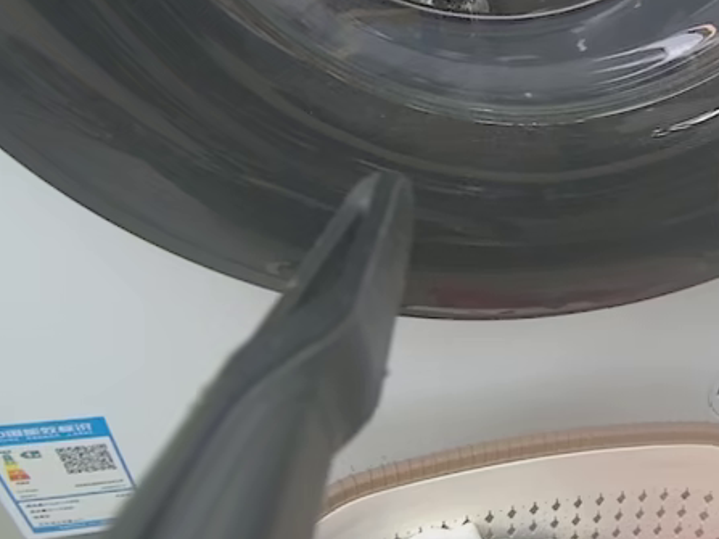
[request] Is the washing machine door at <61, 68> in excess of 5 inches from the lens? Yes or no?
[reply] yes
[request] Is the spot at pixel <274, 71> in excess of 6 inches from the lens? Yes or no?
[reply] yes
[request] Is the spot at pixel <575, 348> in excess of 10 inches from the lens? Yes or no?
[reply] yes
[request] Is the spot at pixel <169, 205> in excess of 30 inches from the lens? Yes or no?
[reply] no
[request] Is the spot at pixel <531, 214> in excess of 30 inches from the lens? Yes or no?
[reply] no
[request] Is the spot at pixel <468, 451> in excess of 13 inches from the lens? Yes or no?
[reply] yes
